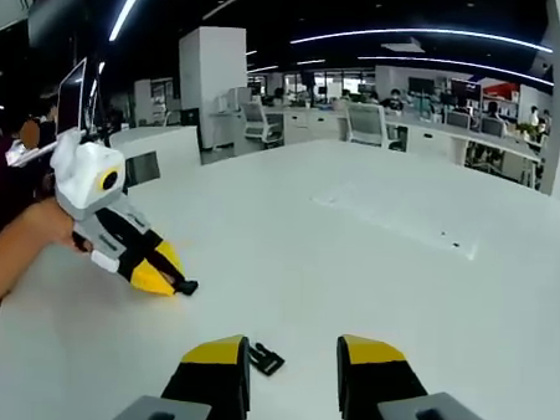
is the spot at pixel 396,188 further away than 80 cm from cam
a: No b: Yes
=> a
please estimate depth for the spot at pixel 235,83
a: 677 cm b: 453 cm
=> b
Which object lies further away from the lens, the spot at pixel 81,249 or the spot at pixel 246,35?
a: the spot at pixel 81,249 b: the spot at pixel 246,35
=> b
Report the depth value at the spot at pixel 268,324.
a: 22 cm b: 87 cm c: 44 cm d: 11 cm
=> a
